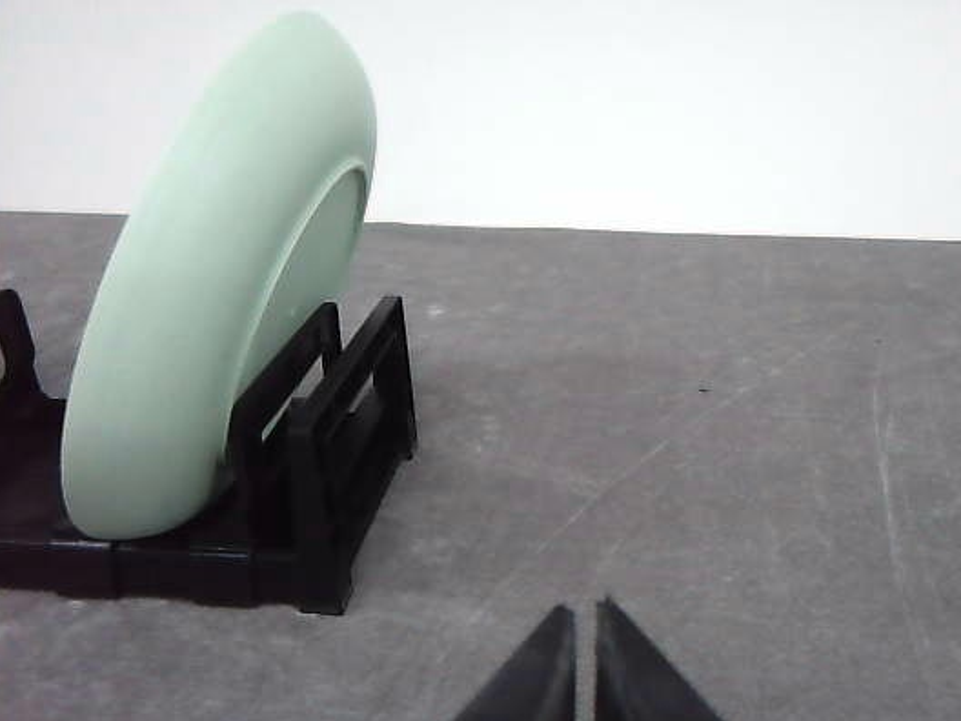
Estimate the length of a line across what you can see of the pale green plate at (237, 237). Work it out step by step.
Physical size ~ 17.5 cm
Opposite edges: (74, 522), (353, 52)
Size in pixels = sqrt((353 - 74)**2 + (522 - 52)**2) = 547 px
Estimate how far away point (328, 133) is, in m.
0.259
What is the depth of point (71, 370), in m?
0.463
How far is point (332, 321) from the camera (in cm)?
33.7
